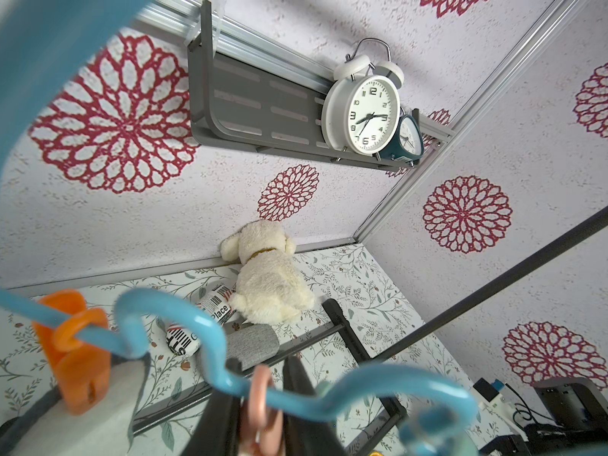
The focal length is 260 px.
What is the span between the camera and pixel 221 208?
52.4 centimetres

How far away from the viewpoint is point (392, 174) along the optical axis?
88.4cm

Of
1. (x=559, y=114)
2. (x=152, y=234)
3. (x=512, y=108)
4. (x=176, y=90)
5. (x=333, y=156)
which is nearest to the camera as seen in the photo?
(x=176, y=90)

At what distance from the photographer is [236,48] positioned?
294 millimetres

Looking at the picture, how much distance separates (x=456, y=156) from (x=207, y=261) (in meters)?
0.79

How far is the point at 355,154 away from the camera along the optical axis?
415 mm

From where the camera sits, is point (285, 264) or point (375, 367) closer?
point (375, 367)

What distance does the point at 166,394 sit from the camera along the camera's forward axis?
1.187 feet

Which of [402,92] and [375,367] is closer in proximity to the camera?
[375,367]

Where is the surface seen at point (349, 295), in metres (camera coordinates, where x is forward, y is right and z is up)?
(0.779, 0.125, -0.186)

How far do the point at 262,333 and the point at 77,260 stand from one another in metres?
0.35

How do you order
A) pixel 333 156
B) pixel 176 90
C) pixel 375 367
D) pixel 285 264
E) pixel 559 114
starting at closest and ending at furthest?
pixel 375 367
pixel 176 90
pixel 333 156
pixel 285 264
pixel 559 114

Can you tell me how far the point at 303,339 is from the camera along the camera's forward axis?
1.896 feet

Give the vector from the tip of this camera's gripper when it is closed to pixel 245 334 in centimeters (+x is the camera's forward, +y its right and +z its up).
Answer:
(37.3, -9.9, -13.8)

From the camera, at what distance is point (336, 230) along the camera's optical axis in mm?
958

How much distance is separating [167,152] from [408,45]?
0.47 m

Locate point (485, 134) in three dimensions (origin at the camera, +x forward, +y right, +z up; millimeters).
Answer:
(800, 505, 248)

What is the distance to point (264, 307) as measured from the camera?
477 mm

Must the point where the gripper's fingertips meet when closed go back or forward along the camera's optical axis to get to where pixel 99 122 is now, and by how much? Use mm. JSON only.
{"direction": "forward", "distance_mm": 190}

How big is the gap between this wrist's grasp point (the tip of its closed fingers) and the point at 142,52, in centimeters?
34.0

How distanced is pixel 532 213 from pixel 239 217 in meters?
0.75

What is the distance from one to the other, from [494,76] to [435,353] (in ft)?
2.39

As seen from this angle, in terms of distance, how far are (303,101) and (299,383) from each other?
387 millimetres

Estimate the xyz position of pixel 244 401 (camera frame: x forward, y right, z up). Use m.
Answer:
(0.063, -0.015, -0.041)

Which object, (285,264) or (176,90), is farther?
(285,264)

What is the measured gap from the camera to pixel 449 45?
1.881 feet

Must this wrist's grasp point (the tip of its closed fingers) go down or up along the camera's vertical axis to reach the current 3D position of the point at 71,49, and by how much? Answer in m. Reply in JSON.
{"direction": "up", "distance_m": 0.080}
